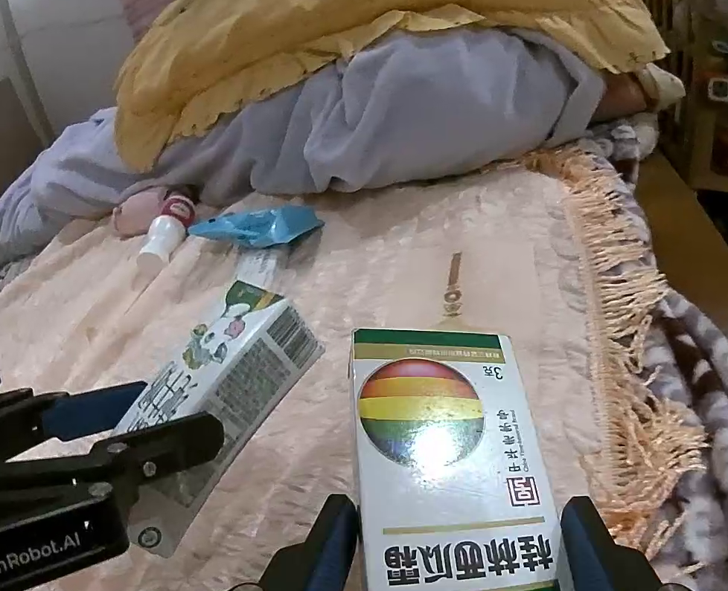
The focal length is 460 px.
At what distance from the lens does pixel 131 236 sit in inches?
24.92

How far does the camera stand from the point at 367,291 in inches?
13.08

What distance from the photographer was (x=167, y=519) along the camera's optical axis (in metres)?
0.155

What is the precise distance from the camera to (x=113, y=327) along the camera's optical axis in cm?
45.1

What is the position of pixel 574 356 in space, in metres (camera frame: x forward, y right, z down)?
(0.217, 0.107, 0.029)

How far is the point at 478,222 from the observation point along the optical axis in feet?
1.098

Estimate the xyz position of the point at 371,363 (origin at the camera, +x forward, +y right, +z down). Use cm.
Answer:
(12.6, 0.2, 1.9)

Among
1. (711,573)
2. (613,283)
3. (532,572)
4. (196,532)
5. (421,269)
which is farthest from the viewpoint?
(421,269)

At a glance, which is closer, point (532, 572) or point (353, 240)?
point (532, 572)

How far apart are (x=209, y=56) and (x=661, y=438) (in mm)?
553

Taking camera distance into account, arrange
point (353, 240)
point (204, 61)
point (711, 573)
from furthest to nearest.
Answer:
point (204, 61) > point (353, 240) > point (711, 573)

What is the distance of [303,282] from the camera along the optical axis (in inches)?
15.02

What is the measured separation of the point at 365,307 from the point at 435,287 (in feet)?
0.165

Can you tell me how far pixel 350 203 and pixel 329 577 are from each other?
0.397 metres

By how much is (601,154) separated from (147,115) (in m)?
0.544

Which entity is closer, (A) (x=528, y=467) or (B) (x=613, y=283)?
(A) (x=528, y=467)

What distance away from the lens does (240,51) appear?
453 millimetres

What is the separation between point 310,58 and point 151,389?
382mm

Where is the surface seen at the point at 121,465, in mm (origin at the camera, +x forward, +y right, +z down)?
(119, -76, 46)

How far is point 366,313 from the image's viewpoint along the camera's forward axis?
1.027ft

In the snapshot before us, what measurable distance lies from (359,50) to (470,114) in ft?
0.389

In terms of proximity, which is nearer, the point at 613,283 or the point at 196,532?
the point at 196,532

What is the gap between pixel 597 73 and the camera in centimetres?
32.1
